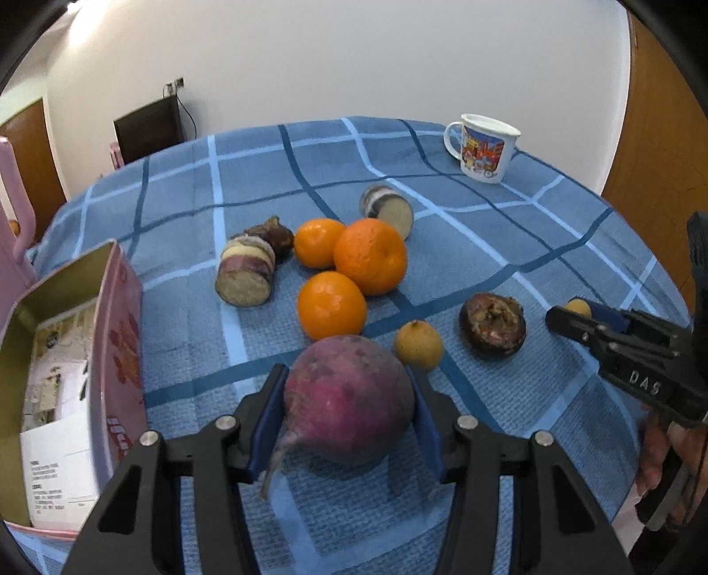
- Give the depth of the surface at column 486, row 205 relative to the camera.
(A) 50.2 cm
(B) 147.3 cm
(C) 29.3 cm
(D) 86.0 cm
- (C) 29.3 cm
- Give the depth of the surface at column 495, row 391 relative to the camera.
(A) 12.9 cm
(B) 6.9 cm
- (A) 12.9 cm
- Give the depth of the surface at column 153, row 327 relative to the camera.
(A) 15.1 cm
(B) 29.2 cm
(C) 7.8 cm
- (A) 15.1 cm
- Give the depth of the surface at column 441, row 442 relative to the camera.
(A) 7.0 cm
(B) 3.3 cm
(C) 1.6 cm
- (A) 7.0 cm
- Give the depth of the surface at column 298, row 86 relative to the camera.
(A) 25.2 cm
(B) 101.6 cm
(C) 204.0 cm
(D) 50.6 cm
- (B) 101.6 cm
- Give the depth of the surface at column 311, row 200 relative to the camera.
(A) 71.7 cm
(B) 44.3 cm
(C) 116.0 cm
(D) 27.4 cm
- (D) 27.4 cm
